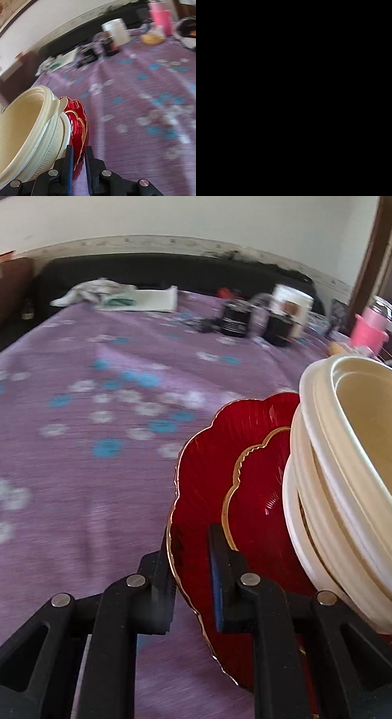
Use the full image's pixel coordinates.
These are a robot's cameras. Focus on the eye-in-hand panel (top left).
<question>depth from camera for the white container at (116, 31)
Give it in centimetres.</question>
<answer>44.7</answer>
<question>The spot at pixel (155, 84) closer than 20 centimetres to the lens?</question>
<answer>no</answer>
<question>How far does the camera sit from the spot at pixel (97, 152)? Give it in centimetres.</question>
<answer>18.5</answer>
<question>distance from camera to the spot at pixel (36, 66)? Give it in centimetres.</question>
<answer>173.5</answer>
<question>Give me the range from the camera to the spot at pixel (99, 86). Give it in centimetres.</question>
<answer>31.6</answer>
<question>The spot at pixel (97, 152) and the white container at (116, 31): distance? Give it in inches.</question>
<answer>17.8</answer>
